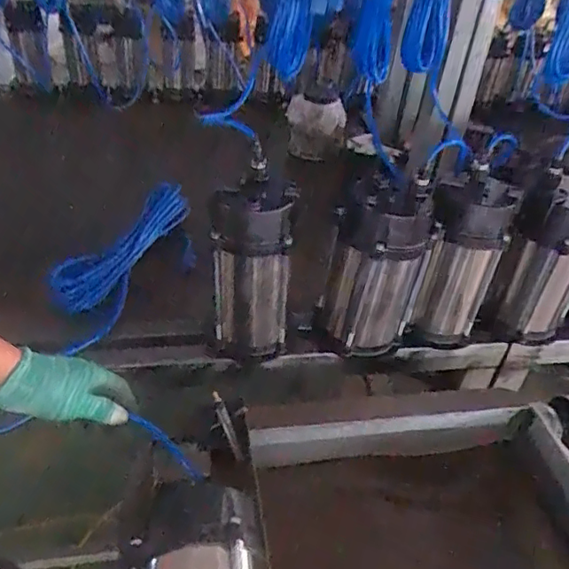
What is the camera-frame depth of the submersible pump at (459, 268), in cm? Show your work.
Opposite edges: (483, 170), (447, 346)
Real span parallel to the image plane ≈ 27.7 cm
Span in the image = sqrt((483 - 447)^2 + (346 - 170)^2) = 180 px
Focal length ≈ 550 px
Distance = focal length * real span / span in the image = 550 * 27.7 / 180 = 84.6 cm
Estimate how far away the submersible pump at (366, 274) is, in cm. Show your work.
Opposite edges: (383, 173), (344, 355)
Real span parallel to the image plane ≈ 27.7 cm
Span in the image = sqrt((383 - 344)^2 + (355 - 173)^2) = 186 px
Distance = focal length * real span / span in the image = 550 * 27.7 / 186 = 81.9 cm
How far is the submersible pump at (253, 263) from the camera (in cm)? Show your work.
Opposite edges: (255, 170), (240, 358)
Real span parallel to the image plane ≈ 26.9 cm
Span in the image = sqrt((255 - 240)^2 + (358 - 170)^2) = 189 px
Distance = focal length * real span / span in the image = 550 * 26.9 / 189 = 78.3 cm
